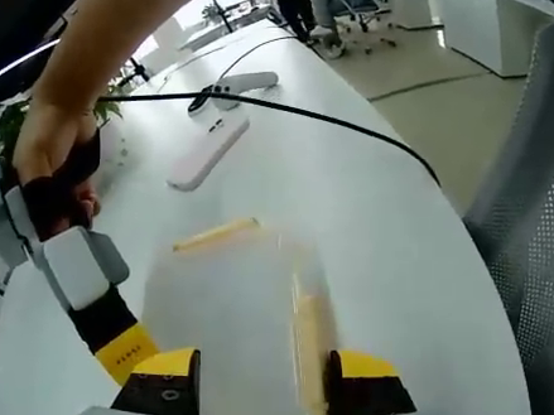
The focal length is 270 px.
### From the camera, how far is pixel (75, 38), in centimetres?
Approximately 9.4 cm.

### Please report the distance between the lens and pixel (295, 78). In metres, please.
I'd say 0.476 m.

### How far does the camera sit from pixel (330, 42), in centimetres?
253.0 cm.

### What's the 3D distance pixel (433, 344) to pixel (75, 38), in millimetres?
roughly 289 mm

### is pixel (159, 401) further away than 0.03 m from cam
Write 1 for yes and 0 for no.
1

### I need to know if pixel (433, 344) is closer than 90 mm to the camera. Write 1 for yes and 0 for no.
0

